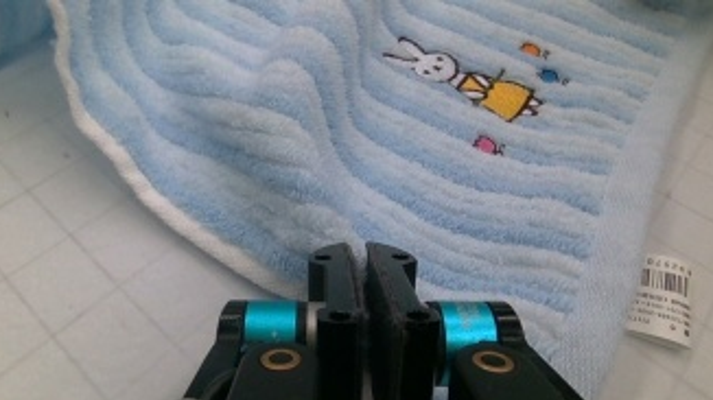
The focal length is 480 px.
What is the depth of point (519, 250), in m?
0.127
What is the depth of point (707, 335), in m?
0.124
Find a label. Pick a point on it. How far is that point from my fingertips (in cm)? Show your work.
Where the fingertips would meet: pixel (351, 293), depth ≈ 11.4 cm
Label: pixel (659, 311), depth ≈ 12.8 cm
Ahead = object depth − fingertip depth = 12.8 − 11.4 = 1.4 cm
Right of the fingertips ≈ 8.5 cm
Down from the fingertips ≈ 0.6 cm
Total distance = √(ahead² + right² + down²) = √(1.4² + 8.5² + 0.6²) = 8.6 cm
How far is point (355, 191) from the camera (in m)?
0.136
